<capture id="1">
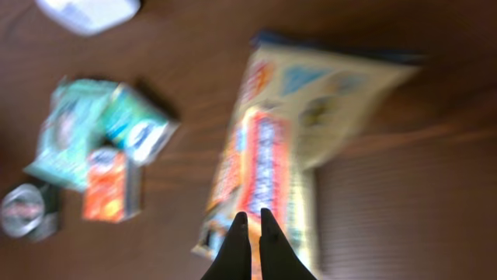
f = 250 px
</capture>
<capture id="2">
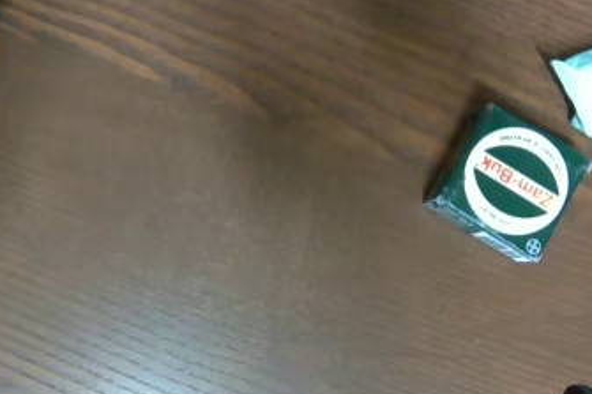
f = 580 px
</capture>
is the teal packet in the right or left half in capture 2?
right
